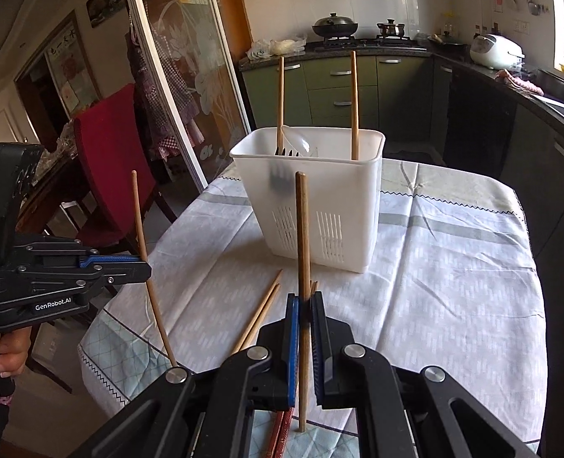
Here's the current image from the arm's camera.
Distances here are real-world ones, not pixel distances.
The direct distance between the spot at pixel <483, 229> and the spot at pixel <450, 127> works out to 132.7 centimetres.
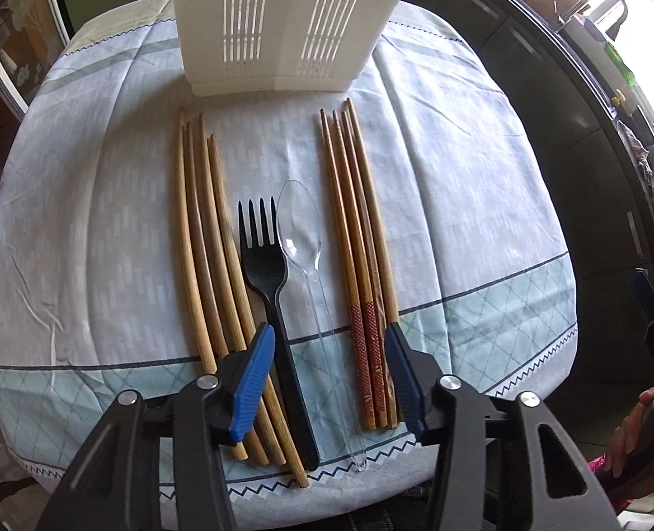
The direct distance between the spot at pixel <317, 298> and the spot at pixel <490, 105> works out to 31.3 centimetres.
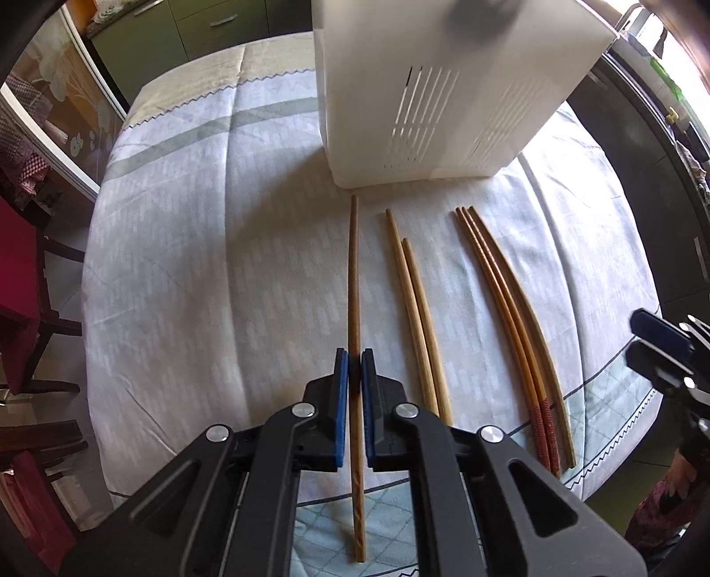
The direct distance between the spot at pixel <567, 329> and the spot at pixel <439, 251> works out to 12.2 centimetres.
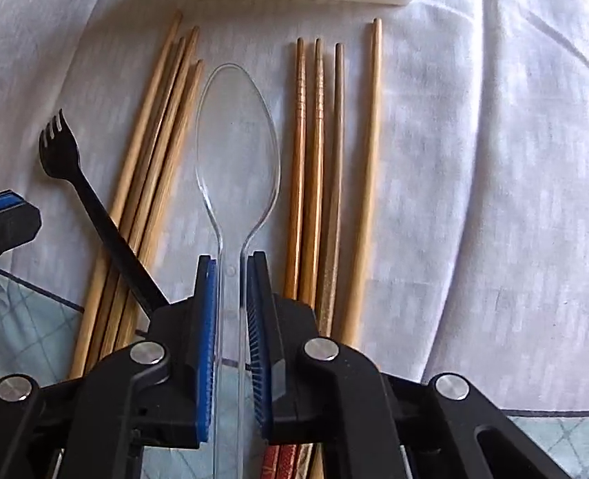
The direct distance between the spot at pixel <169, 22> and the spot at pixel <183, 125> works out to 7.0 centimetres.
